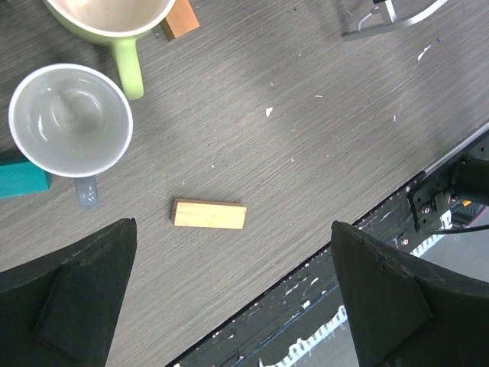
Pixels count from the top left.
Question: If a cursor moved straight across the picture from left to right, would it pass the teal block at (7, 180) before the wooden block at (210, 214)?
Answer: yes

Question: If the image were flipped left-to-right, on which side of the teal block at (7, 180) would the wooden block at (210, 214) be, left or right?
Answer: left

